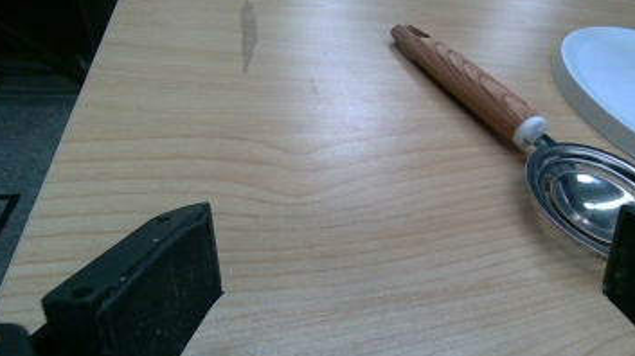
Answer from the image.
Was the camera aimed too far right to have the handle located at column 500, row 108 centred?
no

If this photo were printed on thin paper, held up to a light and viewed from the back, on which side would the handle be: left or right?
left

